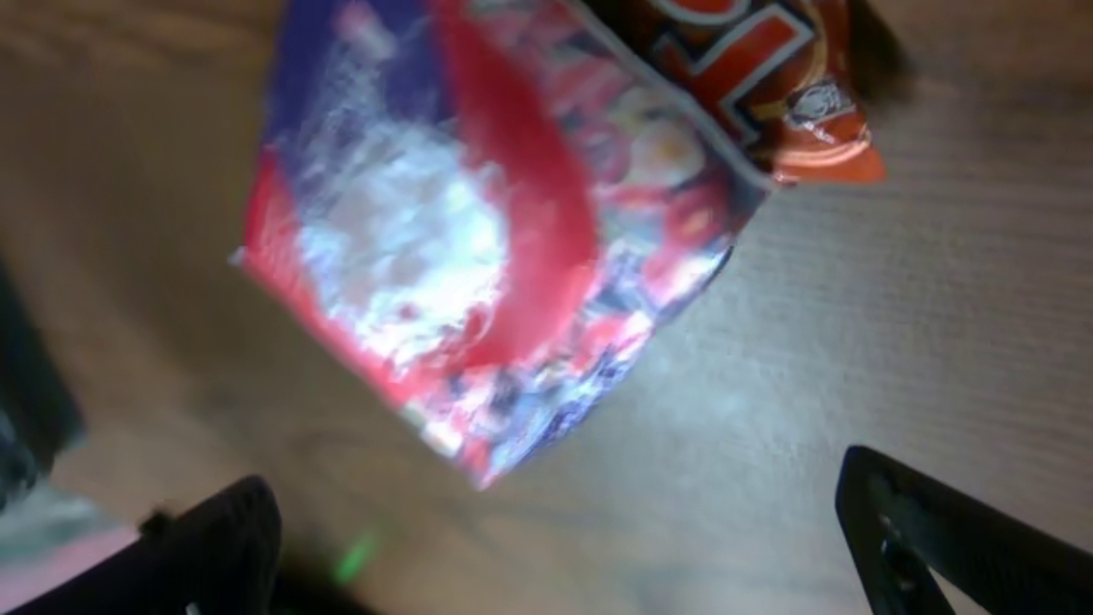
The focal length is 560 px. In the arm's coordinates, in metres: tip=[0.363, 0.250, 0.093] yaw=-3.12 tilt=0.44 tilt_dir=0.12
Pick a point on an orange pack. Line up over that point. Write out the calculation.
Orange pack: pixel (748, 52)
Spot straight below the gripper: (619, 383)
Gap right in the picture ≈ 0.012 m
Gap up in the picture ≈ 0.069 m
Picture right, in the arm's axes = (cos(yaw), sin(yaw)) = (cos(-3.12), sin(-3.12)) = (-1.000, -0.022)
Picture up, in the arm's axes = (-sin(yaw), cos(yaw)) = (0.022, -1.000)
Move = gap right × picture right + gap up × picture up = 0.012 × (-1.000, -0.022) + 0.069 × (0.022, -1.000) = (-0.010, -0.069) m
Goal = tip + move = (0.363, 0.250) + (-0.010, -0.069) = (0.353, 0.181) m
Length of the move = √((-0.010)² + (-0.069)²) = 0.070 m
Lined up before the move (within 0.02 m)? 0.070 ≥ 0.02, so no
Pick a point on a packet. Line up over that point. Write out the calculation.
Packet: pixel (506, 197)
Spot straight below the gripper: (619, 383)
Gap right in the picture ≈ -0.027 m
Gap up in the picture ≈ 0.041 m
Picture right, in the arm's axes = (cos(yaw), sin(yaw)) = (cos(-3.12), sin(-3.12)) = (-1.000, -0.022)
Picture up, in the arm's axes = (-sin(yaw), cos(yaw)) = (0.022, -1.000)
Move = gap right × picture right + gap up × picture up = -0.027 × (-1.000, -0.022) + 0.041 × (0.022, -1.000) = (0.028, -0.040) m
Goal = tip + move = (0.363, 0.250) + (0.028, -0.040) = (0.391, 0.210) m
Length of the move = √(0.028² + (-0.040)²) = 0.049 m
Lined up before the move (within 0.02 m)? 0.049 ≥ 0.02, so no
